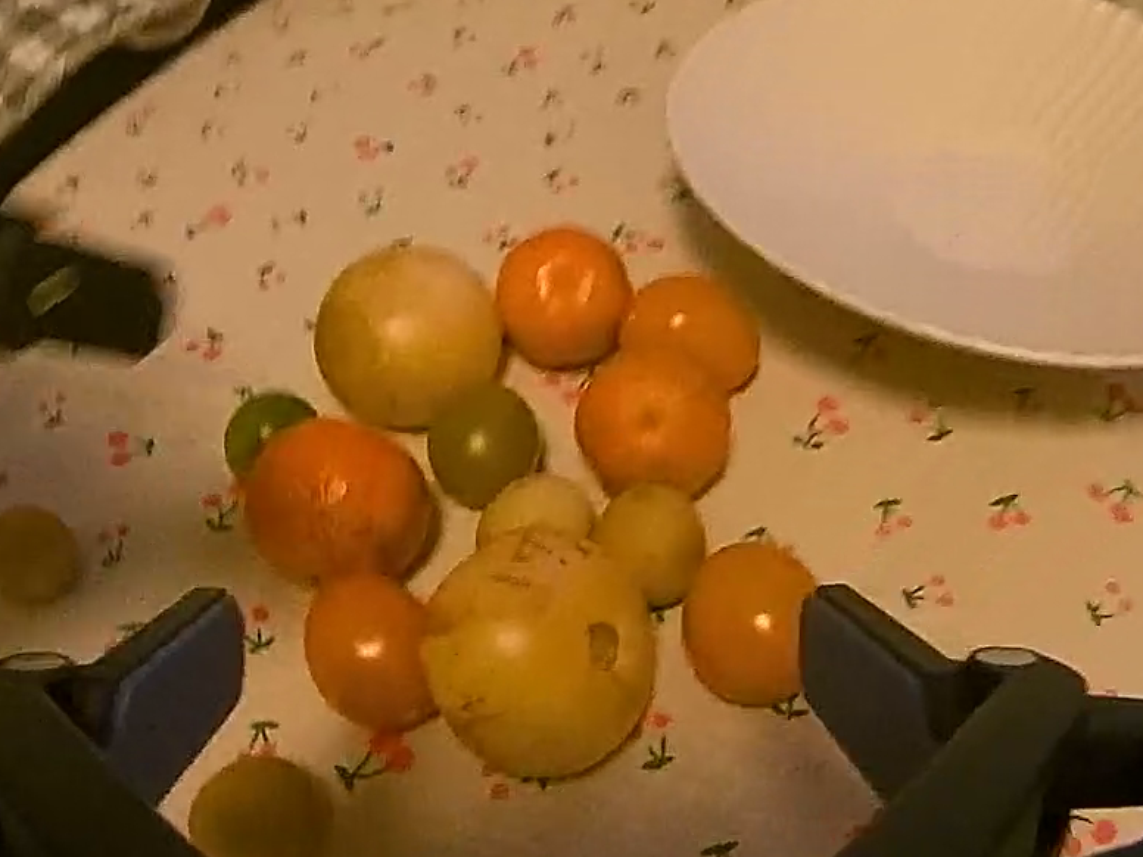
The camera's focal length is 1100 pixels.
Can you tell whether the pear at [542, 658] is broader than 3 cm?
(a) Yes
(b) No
(a)
